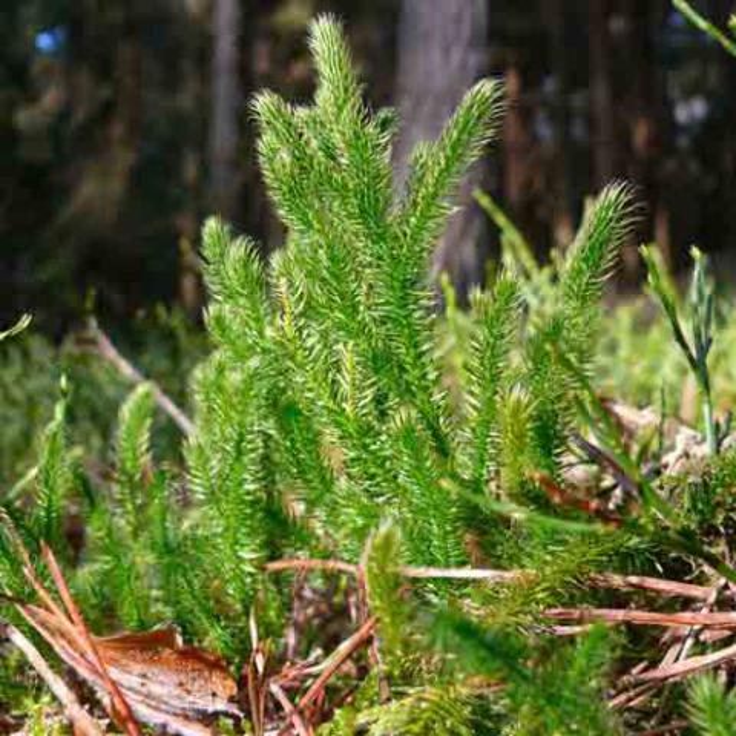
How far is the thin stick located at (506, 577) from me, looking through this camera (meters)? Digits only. 0.310
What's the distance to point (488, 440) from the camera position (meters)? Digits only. 0.326
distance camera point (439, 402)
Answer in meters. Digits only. 0.329
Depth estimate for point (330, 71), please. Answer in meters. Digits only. 0.326
